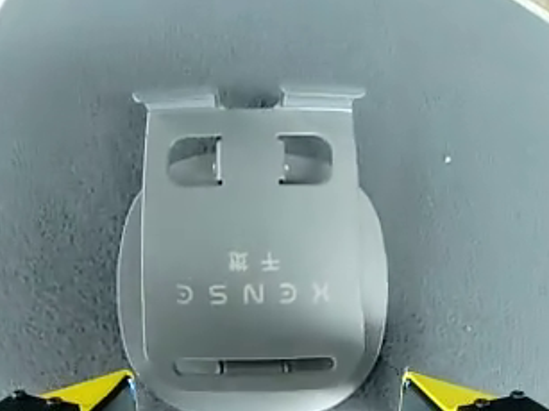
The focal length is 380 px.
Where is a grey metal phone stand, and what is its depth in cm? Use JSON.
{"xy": [253, 270], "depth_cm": 9.6}
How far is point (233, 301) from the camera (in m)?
0.10
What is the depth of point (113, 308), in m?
0.11
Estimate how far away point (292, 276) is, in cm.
9.6
